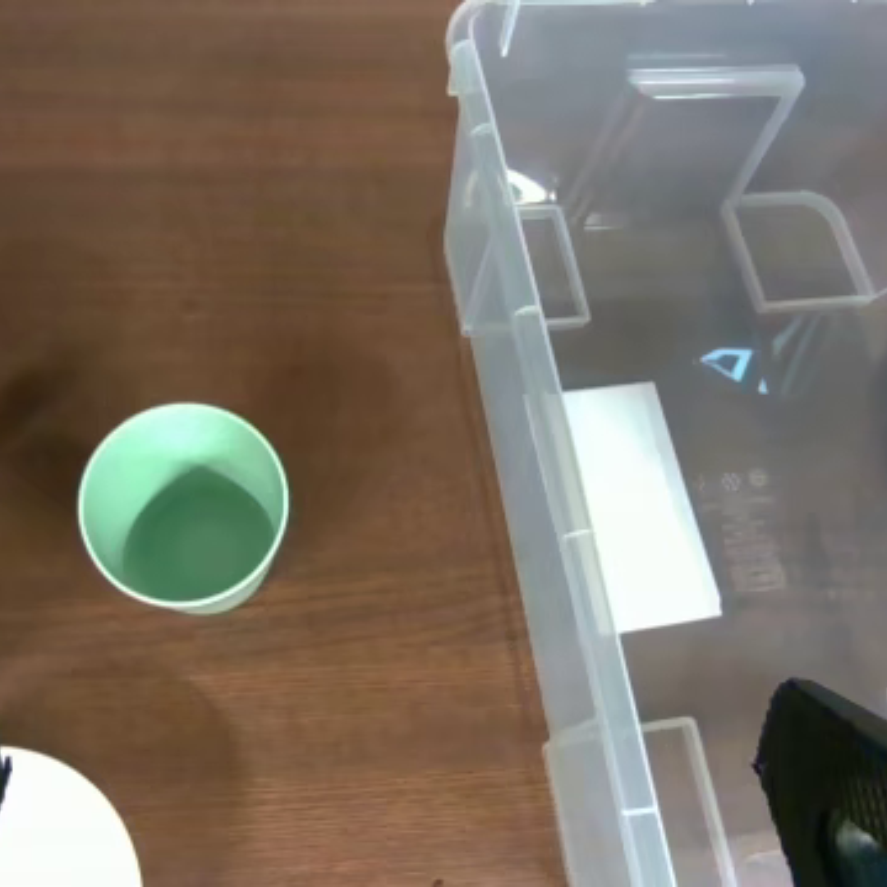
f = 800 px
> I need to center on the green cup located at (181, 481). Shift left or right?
The answer is left.
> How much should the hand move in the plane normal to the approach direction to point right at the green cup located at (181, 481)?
The sideways and vertical offset from the gripper's axis to the green cup located at (181, 481) is 9.3 cm to the left and 10.0 cm down.
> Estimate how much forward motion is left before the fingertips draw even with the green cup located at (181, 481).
The green cup located at (181, 481) is 24.5 cm ahead.
